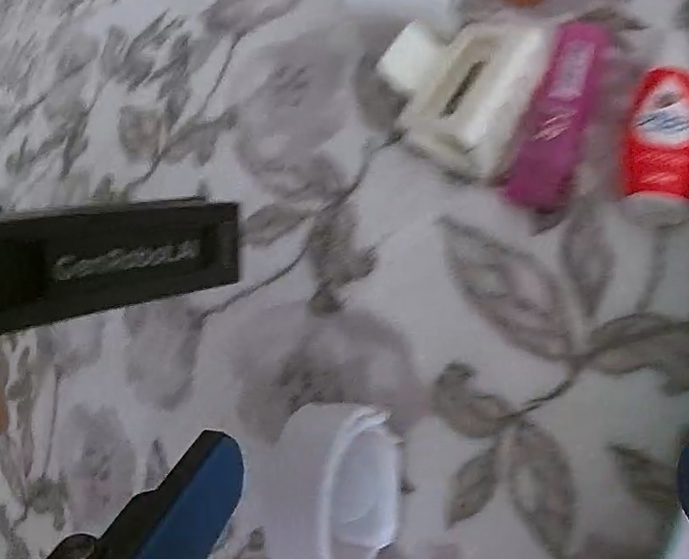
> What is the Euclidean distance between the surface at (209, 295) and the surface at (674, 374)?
178 mm
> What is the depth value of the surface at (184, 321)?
221 mm
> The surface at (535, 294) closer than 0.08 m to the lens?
no
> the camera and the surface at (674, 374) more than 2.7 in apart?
yes
